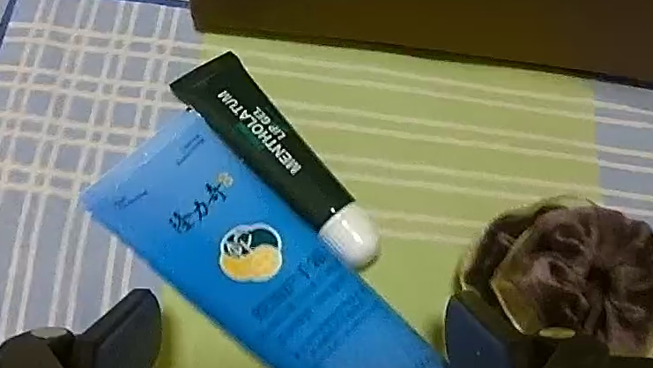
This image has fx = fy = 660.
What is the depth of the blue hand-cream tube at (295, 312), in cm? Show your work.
True span ≈ 3.4 cm
Endpoints: (255, 354), (343, 264)
Apparent span = √((343 - 255)² + (354 - 264)²) = 126 px
Depth = focal length × true span / apparent span = 660 × 3.4 / 126 = 17.8 cm
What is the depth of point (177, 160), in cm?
19.5
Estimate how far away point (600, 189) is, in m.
0.218
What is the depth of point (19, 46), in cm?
20.9
